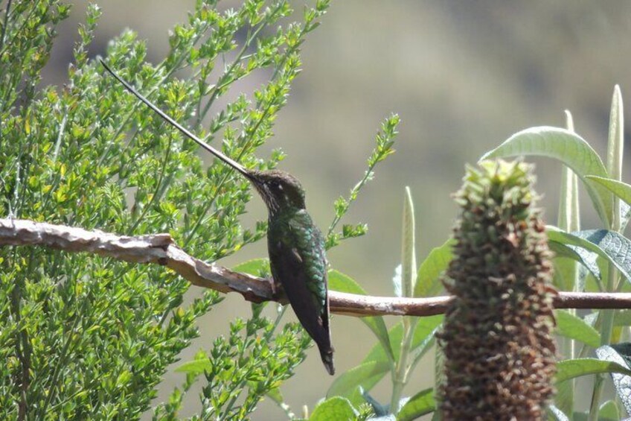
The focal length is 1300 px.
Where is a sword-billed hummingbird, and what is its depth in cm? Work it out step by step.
Position in the image: (283, 241)
Endpoints: (100, 60), (332, 373)
Apparent size = sqrt((332 - 100)^2 + (373 - 60)^2) = 390 px
Actual size: about 19.7 cm
Distance = focal length * actual size / apparent size = 1300 * 19.7 / 390 = 65.7 cm
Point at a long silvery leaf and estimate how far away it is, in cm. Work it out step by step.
Position in the image: (562, 153)
Endpoints: (515, 133), (610, 196)
Apparent size = sqrt((610 - 515)^2 + (196 - 133)^2) = 114 px
Actual size: about 5.4 cm
Distance = focal length * actual size / apparent size = 1300 * 5.4 / 114 = 61.6 cm
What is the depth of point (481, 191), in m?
0.394
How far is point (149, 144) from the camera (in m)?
0.607
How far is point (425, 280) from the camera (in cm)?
63.4
